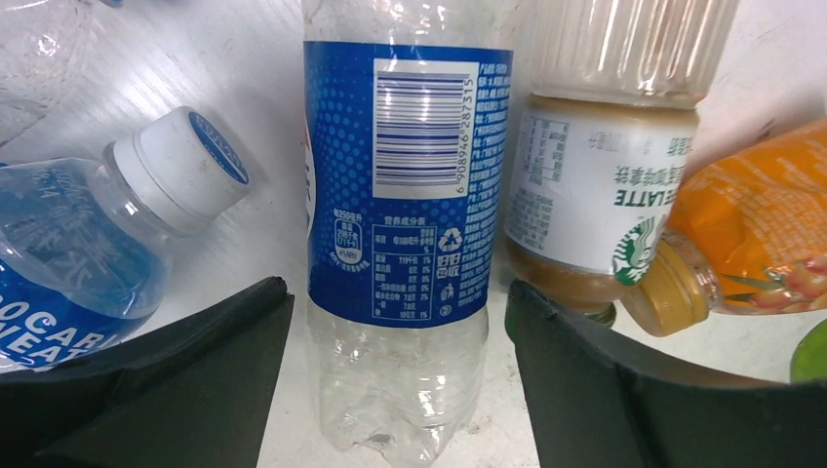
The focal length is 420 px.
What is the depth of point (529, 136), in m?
0.129
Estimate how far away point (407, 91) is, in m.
0.097
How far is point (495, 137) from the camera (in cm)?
11.3
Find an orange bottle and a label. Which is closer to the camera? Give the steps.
Orange bottle: pixel (739, 263), depth ≈ 14.8 cm
Label: pixel (409, 101), depth ≈ 9.8 cm
Compare the depths: 9.8 < 14.8
Closer: label
